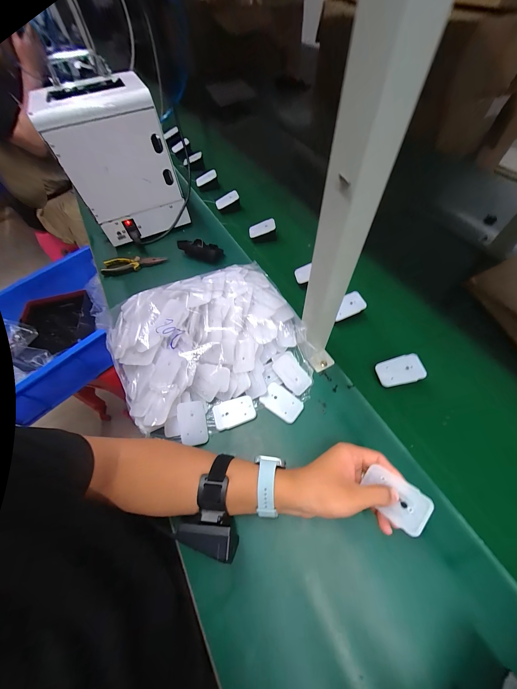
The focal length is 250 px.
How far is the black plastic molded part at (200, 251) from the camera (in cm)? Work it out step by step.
Edges: (177, 242), (223, 258)
Physical span parallel to the image plane ≈ 12.1 cm
Span in the image = sqrt((223 - 177)^2 + (258 - 242)^2) = 49 px
Distance from the camera = focal length * physical span / span in the image = 250 * 12.1 / 49 = 61.7 cm
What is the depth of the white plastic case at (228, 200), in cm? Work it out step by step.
Edges: (216, 206), (239, 196)
Physical span parallel to the image plane ≈ 7.5 cm
Span in the image = sqrt((239 - 216)^2 + (206 - 196)^2) = 25 px
Distance from the camera = focal length * physical span / span in the image = 250 * 7.5 / 25 = 75.0 cm
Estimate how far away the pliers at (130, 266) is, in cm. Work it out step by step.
Edges: (100, 272), (167, 259)
Physical span parallel to the image plane ≈ 17.0 cm
Span in the image = sqrt((167 - 100)^2 + (272 - 259)^2) = 68 px
Distance from the camera = focal length * physical span / span in the image = 250 * 17.0 / 68 = 62.5 cm
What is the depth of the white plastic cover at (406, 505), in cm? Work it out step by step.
Edges: (361, 479), (427, 522)
Physical span parallel to the image plane ≈ 9.1 cm
Span in the image = sqrt((427 - 361)^2 + (522 - 479)^2) = 79 px
Distance from the camera = focal length * physical span / span in the image = 250 * 9.1 / 79 = 28.8 cm
